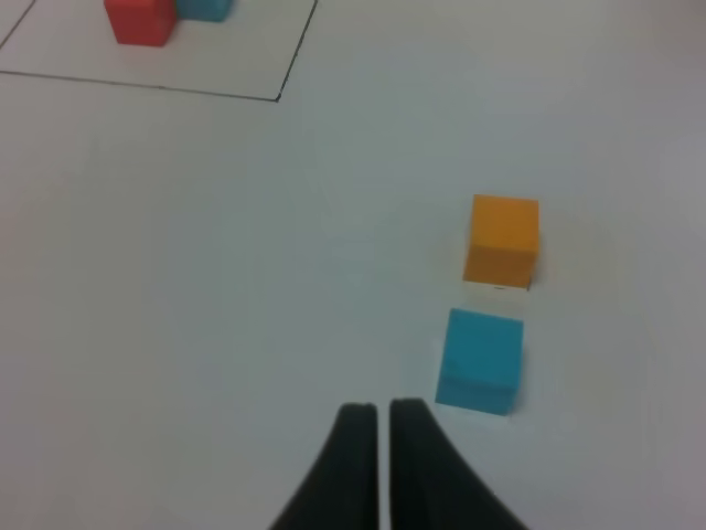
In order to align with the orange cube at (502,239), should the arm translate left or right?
right
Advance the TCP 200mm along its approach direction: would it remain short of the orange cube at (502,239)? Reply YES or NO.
YES.
